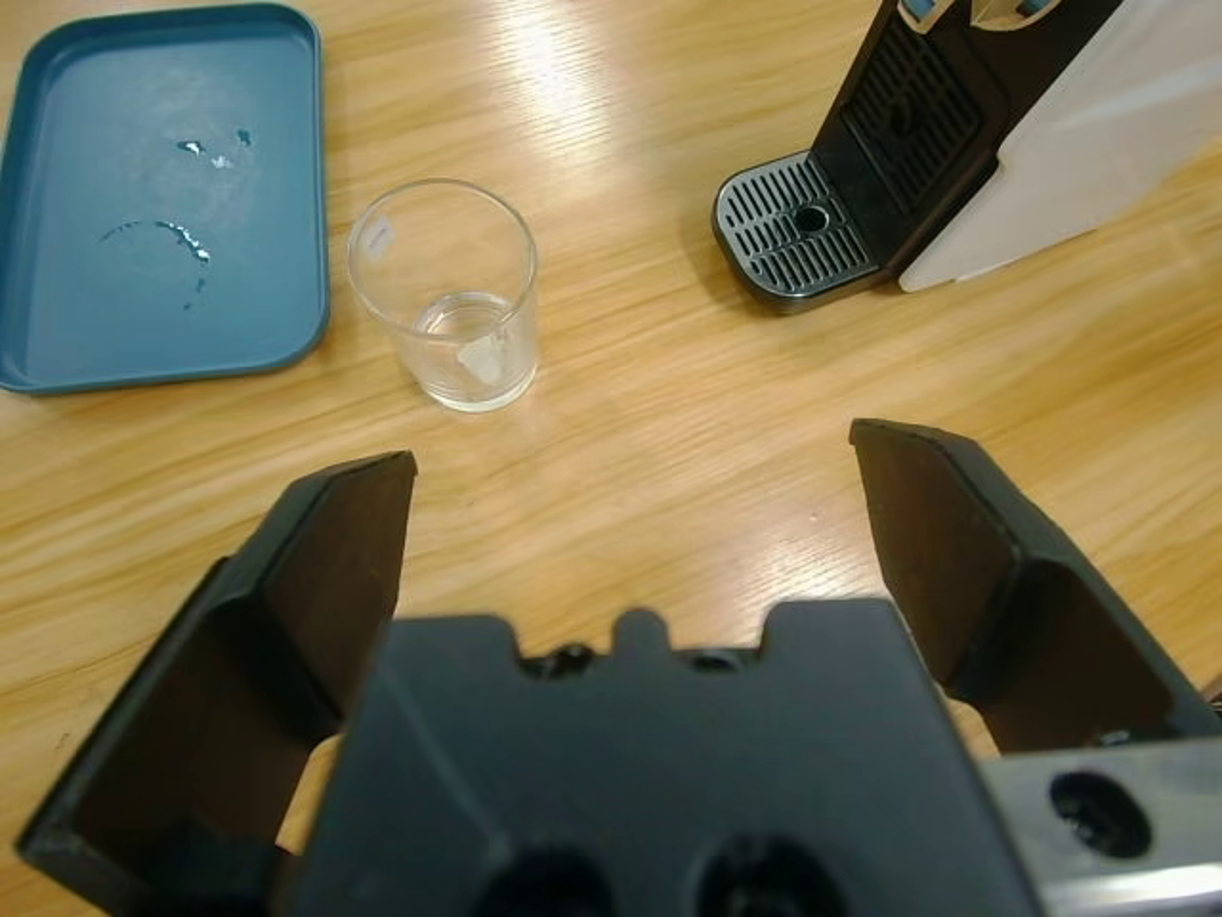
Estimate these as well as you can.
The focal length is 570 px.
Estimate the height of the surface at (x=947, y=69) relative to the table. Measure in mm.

116 millimeters

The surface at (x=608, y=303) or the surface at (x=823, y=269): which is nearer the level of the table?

the surface at (x=608, y=303)

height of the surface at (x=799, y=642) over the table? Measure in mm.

229 millimeters

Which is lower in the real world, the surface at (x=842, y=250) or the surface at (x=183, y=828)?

the surface at (x=842, y=250)

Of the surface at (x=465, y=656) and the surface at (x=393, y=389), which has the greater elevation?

the surface at (x=465, y=656)

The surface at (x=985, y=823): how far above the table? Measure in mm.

240 millimeters

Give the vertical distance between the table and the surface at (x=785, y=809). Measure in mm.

238 millimeters

